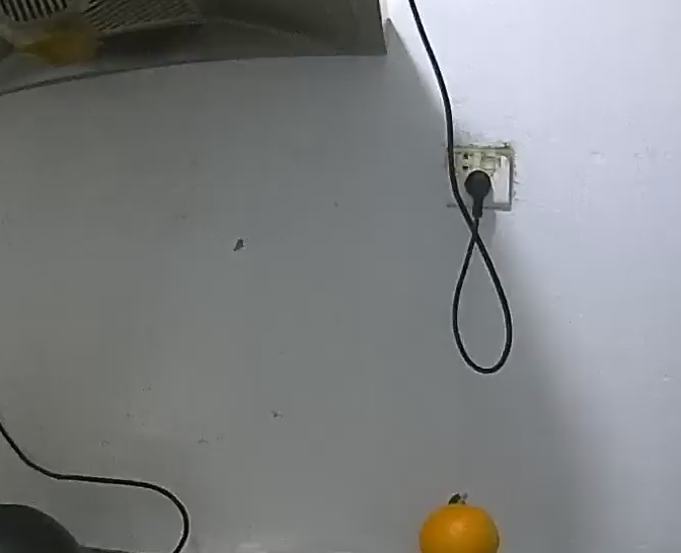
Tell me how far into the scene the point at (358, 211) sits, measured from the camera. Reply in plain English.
The point at (358, 211) sits 87.5 centimetres from the camera.
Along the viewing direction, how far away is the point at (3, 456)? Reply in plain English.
Seen from the camera, the point at (3, 456) lies at a depth of 89.9 centimetres.
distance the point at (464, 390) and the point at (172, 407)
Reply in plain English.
The point at (464, 390) and the point at (172, 407) sit about 41.8 centimetres from each other.
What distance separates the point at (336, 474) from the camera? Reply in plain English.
The depth of the point at (336, 474) is 82.9 centimetres.
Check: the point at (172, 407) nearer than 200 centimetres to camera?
yes
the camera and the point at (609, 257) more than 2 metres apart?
no
